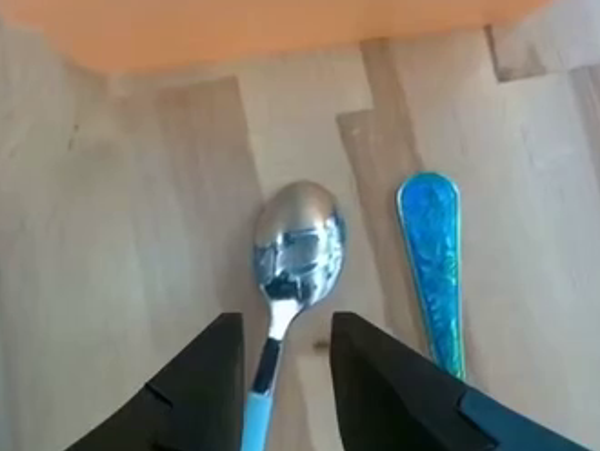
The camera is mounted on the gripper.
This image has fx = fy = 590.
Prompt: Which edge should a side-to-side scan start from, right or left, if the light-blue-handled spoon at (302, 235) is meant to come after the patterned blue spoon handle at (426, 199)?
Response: right

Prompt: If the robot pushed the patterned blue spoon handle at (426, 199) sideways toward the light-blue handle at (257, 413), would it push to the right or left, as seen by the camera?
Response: left

